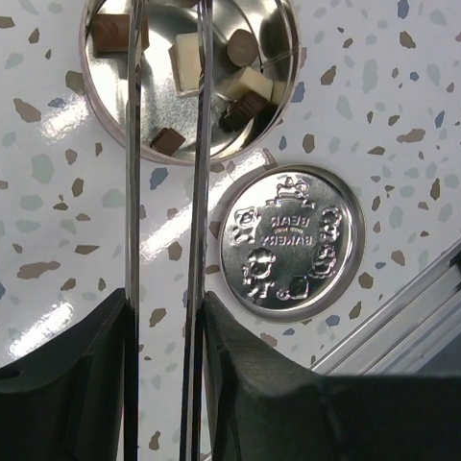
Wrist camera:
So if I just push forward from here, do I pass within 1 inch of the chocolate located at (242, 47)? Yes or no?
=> No.
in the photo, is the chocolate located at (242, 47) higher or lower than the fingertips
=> Higher.
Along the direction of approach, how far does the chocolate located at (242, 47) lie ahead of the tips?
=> About 0.194 meters.
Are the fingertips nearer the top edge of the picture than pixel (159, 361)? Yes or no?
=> Yes.
